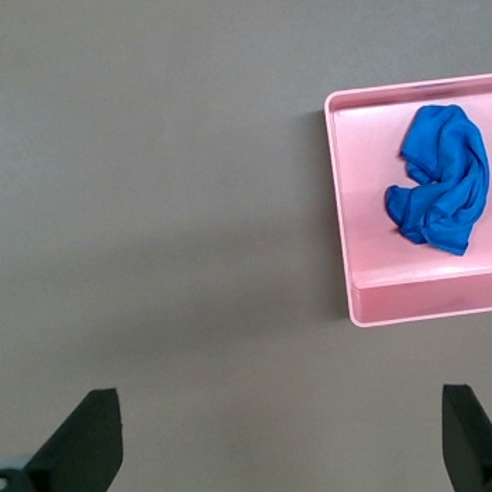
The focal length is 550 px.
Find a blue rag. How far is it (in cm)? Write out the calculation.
Location: (444, 152)
Edge pixels: (406, 164), (487, 192)
Size in pixels = √((487 − 406)² + (192 − 164)²) = 86 px
True size ≈ 9.5 cm
Depth = focal length × true size ÷ size in pixels = 550 × 9.5 ÷ 86 = 60.8 cm
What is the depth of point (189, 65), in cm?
61.9
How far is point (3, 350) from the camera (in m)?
0.661
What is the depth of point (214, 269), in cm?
64.9
